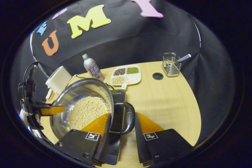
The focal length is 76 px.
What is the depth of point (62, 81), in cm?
48.4
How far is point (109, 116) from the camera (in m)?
0.132
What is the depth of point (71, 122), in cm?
19.9
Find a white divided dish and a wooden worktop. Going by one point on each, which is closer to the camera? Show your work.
White divided dish: pixel (127, 74), depth ~ 37.8 cm
Wooden worktop: pixel (170, 105), depth ~ 21.6 cm
Comparison: 21.6 < 37.8
Closer to the camera: wooden worktop
